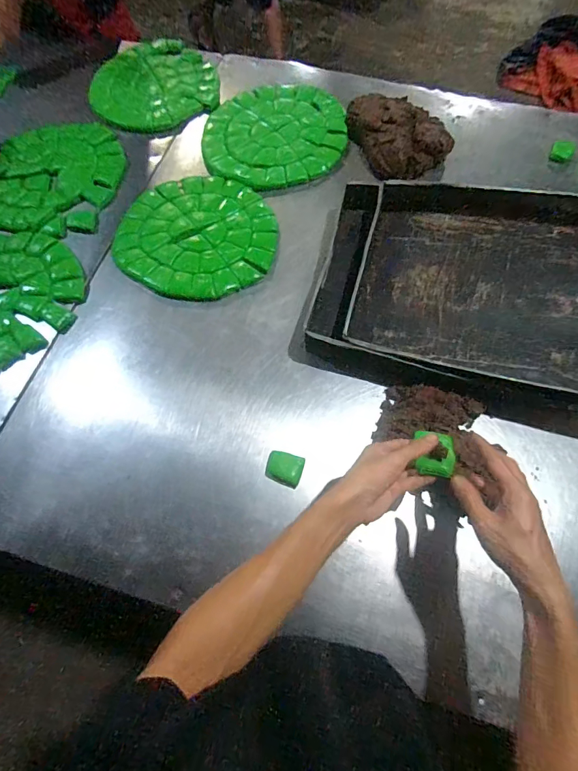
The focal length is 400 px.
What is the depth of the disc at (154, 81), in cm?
99.6
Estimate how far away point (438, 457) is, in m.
0.48
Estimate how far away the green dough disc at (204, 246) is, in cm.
78.8
